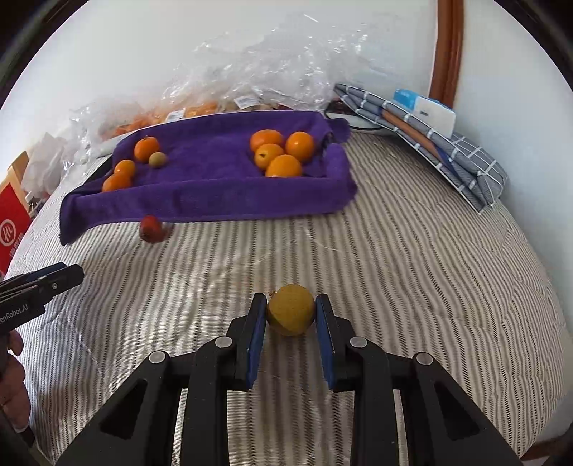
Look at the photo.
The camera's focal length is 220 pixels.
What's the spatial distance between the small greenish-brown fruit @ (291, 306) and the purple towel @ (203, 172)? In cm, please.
20.0
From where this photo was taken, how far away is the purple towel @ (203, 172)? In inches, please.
9.2
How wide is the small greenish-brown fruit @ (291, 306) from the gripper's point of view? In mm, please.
23
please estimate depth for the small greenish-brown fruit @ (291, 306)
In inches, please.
4.1
